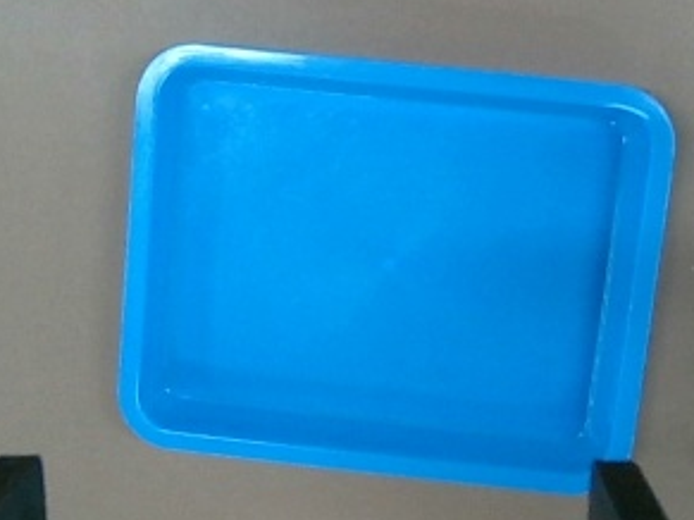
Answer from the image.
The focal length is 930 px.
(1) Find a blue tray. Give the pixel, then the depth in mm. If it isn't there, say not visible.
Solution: (392, 273), 614 millimetres
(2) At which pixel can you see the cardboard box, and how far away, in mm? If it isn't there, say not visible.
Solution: not visible
